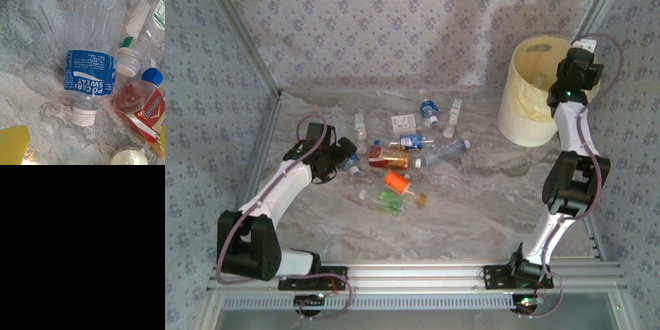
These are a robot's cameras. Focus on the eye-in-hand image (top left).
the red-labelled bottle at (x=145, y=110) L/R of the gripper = right
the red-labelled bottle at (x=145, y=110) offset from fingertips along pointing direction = 0.079 metres
